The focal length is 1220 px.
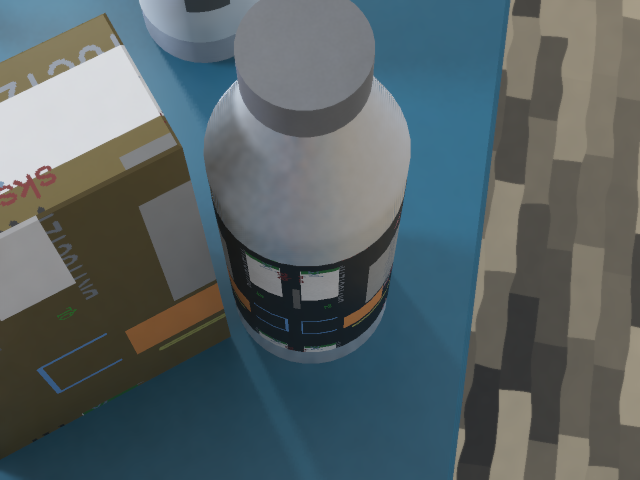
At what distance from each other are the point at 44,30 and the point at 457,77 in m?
0.153

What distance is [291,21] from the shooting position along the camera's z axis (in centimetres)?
26.0

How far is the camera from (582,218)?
1.327m

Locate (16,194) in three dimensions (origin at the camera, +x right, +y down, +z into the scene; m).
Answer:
(-0.065, -0.010, 0.261)

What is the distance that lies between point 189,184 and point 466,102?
0.179 m

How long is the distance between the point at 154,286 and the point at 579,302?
3.335 feet

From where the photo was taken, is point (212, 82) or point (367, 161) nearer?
point (367, 161)

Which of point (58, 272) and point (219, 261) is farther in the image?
point (219, 261)

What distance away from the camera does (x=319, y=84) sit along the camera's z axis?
0.255m

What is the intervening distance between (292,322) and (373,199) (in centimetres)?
7.9

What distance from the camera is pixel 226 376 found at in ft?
1.324

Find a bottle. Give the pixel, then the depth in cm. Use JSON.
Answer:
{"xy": [307, 178], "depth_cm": 28.0}

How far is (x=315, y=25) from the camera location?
26.0cm

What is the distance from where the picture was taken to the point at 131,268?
1.019ft

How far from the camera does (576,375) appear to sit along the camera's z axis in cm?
126.6

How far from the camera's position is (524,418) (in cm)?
125.0

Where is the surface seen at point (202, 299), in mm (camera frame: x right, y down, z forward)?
(-35, 18, 360)

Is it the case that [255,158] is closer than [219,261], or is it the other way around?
[255,158]
